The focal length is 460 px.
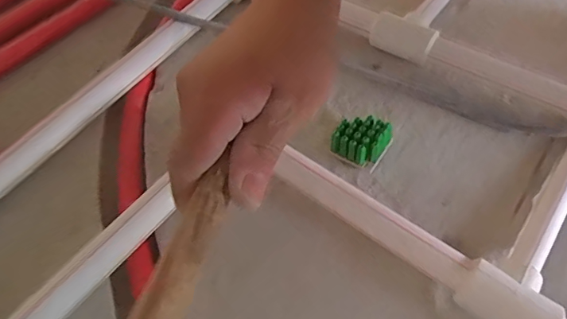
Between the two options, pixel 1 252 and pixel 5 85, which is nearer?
pixel 1 252

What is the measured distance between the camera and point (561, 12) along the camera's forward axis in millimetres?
503

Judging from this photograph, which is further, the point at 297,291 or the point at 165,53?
the point at 165,53

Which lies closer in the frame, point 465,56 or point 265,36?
point 265,36

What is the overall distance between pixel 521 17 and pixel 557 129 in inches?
6.58

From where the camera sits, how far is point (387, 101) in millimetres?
428

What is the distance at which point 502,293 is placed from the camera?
296 mm

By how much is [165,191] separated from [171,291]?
166mm

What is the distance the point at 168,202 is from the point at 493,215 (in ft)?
0.83

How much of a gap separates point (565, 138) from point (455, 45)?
5.42 inches

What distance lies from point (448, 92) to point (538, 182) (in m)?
0.11

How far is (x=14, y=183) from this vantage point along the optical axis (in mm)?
371

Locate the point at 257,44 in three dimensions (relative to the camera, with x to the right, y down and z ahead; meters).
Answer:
(-0.014, -0.061, 0.242)

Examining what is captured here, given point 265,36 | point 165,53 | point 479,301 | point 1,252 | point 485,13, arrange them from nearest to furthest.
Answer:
point 265,36 → point 479,301 → point 1,252 → point 165,53 → point 485,13

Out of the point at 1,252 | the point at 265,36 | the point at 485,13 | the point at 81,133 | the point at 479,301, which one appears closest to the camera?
the point at 265,36

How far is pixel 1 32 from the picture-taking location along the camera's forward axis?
0.48 meters

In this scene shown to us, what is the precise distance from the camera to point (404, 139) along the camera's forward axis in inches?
15.84

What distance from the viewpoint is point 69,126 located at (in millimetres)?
394

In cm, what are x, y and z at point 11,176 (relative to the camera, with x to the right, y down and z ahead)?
(-21.5, 1.3, 36.9)

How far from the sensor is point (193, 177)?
0.23m

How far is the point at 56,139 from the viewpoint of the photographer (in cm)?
38.8

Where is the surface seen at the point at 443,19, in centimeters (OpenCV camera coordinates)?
(17.2, -15.0, 49.1)

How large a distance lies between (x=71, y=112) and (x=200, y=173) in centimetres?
21.8
